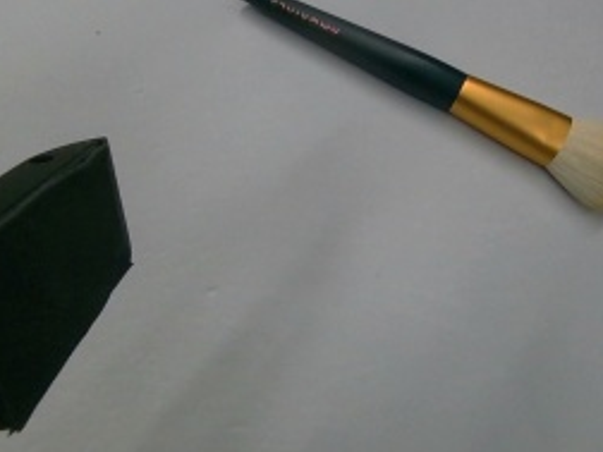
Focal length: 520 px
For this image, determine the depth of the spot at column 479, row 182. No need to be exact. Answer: about 20 centimeters
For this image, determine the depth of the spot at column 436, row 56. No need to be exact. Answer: about 22 centimeters
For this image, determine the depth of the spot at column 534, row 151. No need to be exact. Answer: about 20 centimeters
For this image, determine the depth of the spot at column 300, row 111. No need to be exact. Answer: about 21 centimeters
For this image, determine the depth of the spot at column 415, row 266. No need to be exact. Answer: about 19 centimeters
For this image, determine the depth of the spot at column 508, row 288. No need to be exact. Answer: about 19 centimeters
